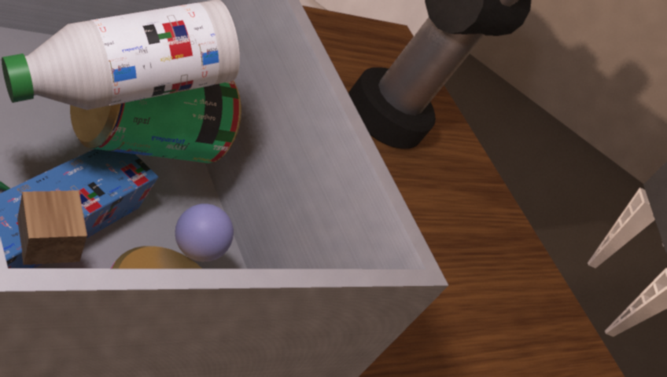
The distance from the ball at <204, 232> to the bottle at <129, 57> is 14.0 cm.
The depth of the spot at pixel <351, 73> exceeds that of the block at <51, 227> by 46.7 cm.
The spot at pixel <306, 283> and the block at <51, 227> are 17.5 cm apart.
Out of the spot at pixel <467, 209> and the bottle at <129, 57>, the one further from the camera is the spot at pixel <467, 209>.
